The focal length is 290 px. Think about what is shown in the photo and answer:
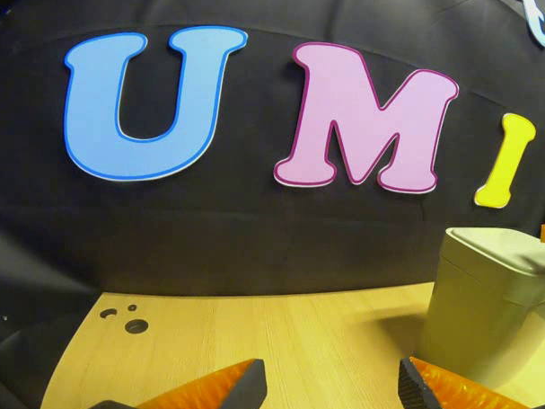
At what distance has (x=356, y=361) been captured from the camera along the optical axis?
432 millimetres

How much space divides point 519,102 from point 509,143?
0.145 meters

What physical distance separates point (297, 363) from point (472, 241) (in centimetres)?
37.9

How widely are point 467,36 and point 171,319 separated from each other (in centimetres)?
98.9

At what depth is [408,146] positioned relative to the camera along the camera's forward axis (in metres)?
0.525

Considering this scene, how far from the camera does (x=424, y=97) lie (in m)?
0.493

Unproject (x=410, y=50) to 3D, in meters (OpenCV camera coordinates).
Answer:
(0.251, -0.364, 0.455)

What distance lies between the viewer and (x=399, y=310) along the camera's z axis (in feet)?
1.970

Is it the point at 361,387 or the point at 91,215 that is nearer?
the point at 361,387

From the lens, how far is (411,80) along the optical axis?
1.570 feet

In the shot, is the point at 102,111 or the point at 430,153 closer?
the point at 102,111

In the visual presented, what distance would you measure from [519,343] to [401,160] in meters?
0.444

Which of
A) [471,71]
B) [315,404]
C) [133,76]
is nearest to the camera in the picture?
[315,404]

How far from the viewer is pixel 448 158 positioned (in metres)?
0.541

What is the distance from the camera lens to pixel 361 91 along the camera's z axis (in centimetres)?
47.7

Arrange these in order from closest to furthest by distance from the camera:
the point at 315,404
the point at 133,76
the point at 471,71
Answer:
the point at 315,404, the point at 133,76, the point at 471,71

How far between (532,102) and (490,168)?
296 millimetres

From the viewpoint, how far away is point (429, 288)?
704 millimetres

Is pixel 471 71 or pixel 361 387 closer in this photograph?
pixel 361 387

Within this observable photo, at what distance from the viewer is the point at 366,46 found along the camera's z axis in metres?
0.446

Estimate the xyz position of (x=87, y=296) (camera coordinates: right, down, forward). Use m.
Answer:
(-0.474, 0.229, 0.575)

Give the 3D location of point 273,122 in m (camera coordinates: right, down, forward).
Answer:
(-0.003, -0.161, 0.483)

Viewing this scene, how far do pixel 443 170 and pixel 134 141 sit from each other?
616mm
